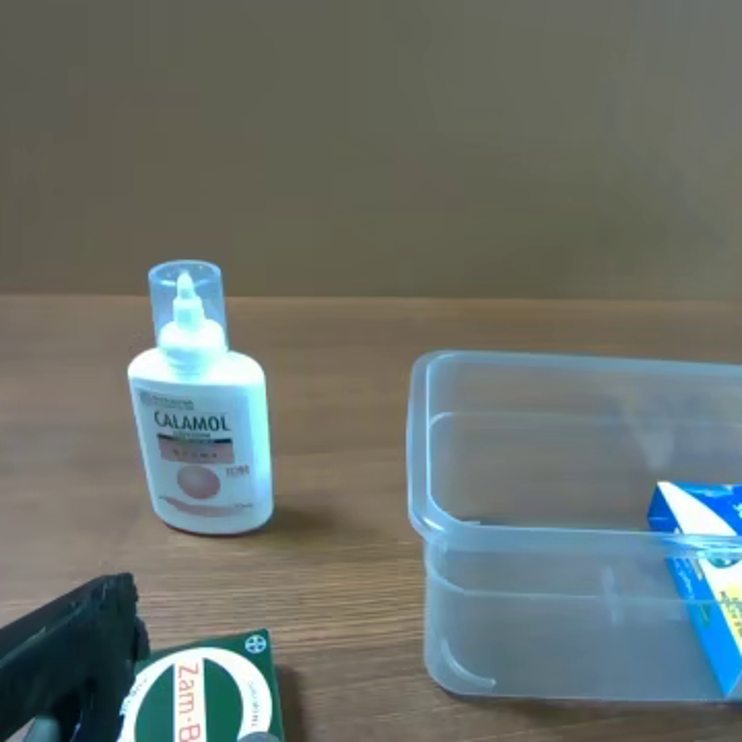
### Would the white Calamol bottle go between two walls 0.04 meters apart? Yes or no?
no

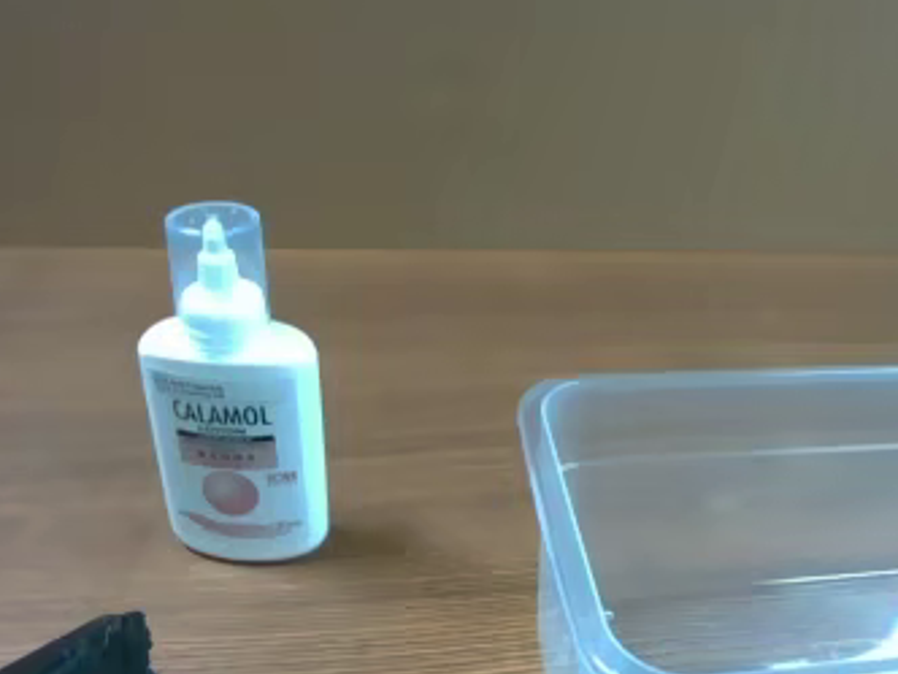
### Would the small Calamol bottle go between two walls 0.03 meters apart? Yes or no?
no

